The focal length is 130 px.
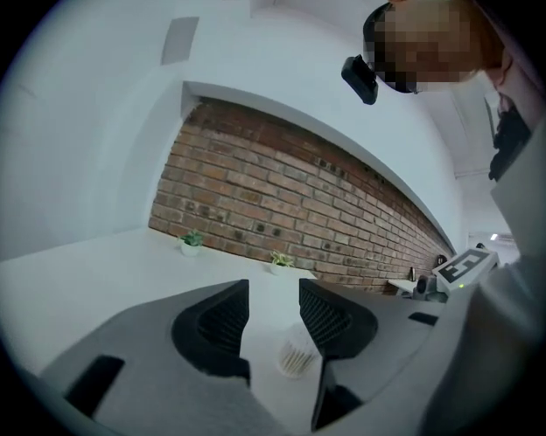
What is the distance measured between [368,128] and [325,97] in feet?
0.943

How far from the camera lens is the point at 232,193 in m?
0.549

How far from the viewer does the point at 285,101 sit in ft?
1.409

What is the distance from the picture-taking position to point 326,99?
46.3 cm

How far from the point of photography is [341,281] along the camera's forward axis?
0.698 metres

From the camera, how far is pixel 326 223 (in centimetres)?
65.4

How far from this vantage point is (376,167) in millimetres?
628

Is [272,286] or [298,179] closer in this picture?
[272,286]

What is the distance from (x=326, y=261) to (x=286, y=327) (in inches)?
20.10

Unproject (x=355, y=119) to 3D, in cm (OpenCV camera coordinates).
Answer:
(41.9, -49.9, 50.2)

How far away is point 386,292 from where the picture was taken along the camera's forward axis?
83.1cm

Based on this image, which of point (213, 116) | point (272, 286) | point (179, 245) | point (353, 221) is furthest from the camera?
point (353, 221)

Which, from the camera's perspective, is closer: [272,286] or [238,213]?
[272,286]

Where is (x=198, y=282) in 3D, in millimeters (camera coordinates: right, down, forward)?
(-183, 160, 280)

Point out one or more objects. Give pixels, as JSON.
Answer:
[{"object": "container", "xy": [295, 355]}]

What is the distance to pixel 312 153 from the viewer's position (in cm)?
62.4

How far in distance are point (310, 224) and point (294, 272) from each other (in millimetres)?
237

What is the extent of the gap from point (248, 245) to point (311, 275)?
0.321 m
